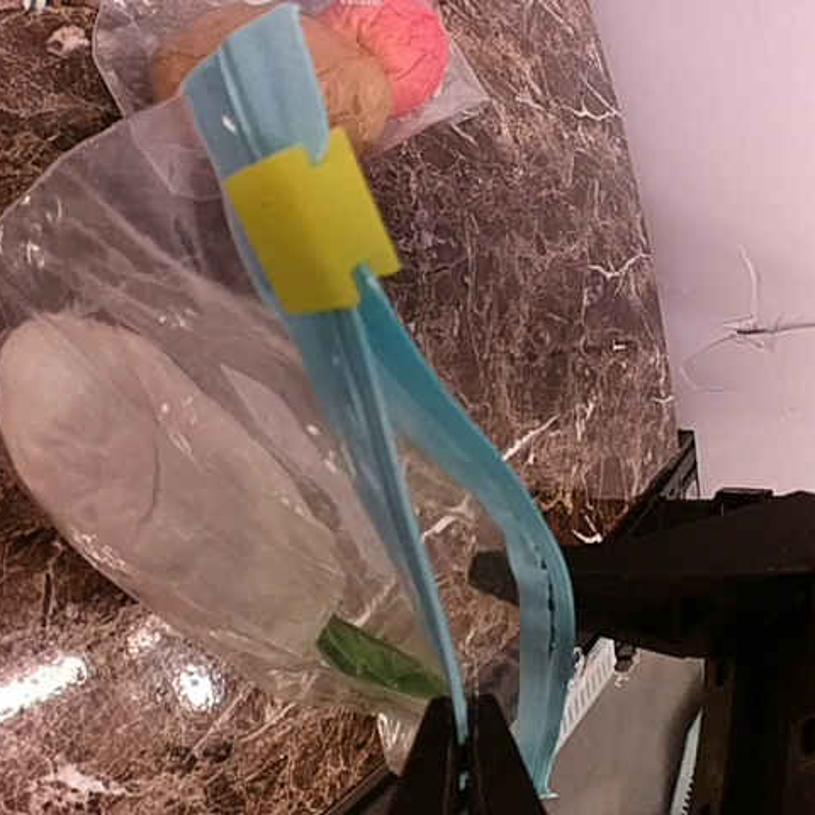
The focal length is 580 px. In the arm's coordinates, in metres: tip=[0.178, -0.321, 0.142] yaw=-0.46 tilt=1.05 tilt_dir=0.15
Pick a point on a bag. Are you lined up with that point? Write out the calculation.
Bag: at (146, 41)
Where the gripper would land, going straight down: (143, 601)
Offset right in the image ≈ -0.022 m
Offset up in the image ≈ 0.204 m
Image right, in the arm's axes = (cos(yaw), sin(yaw)) = (cos(-0.46), sin(-0.46)) = (0.896, -0.444)
Image up, in the arm's axes = (-sin(yaw), cos(yaw)) = (0.444, 0.896)
Move = offset right * image right + offset up * image up = -0.022 * (0.896, -0.444) + 0.204 * (0.444, 0.896) = (0.071, 0.193) m
New position = tip + move = (0.178, -0.321) + (0.071, 0.193) = (0.249, -0.128) m
Distance to move = sqrt(0.071^2 + 0.193^2) = 0.206 m
Lined up (within 0.02 m)? 0.206 >= 0.02, so no
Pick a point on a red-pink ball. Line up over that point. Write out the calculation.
Red-pink ball: at (403, 33)
Where the gripper would land, going straight down: (143, 601)
Offset right in the image ≈ 0.060 m
Offset up in the image ≈ 0.217 m
Image right, in the arm's axes = (cos(yaw), sin(yaw)) = (cos(-0.46), sin(-0.46)) = (0.896, -0.444)
Image up, in the arm's axes = (-sin(yaw), cos(yaw)) = (0.444, 0.896)
Move = offset right * image right + offset up * image up = 0.060 * (0.896, -0.444) + 0.217 * (0.444, 0.896) = (0.150, 0.168) m
New position = tip + move = (0.178, -0.321) + (0.150, 0.168) = (0.328, -0.153) m
Distance to move = sqrt(0.150^2 + 0.168^2) = 0.225 m
Lined up before the move (within 0.02 m)? 0.225 >= 0.02, so no
